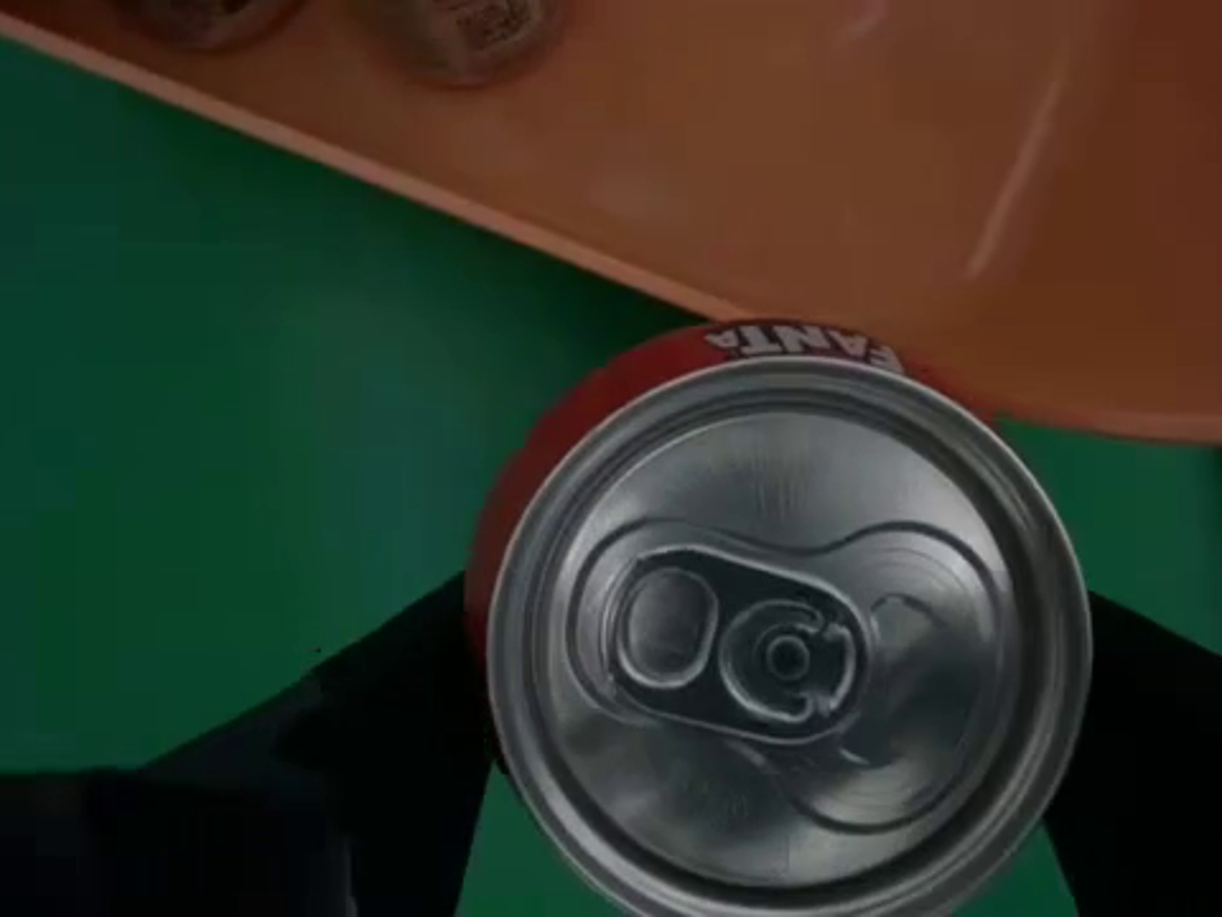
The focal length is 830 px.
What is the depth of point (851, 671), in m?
0.078
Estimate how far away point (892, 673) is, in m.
0.078
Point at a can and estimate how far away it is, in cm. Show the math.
Position in the image: (780, 597)
Opposite edges: (469, 618), (1085, 618)
Span in pixels = 1085 - 469 = 616 px
Actual span ≈ 5.8 cm
Distance = focal length * actual span / span in pixels = 830 * 5.8 / 616 = 7.8 cm
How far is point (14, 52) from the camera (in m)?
0.189
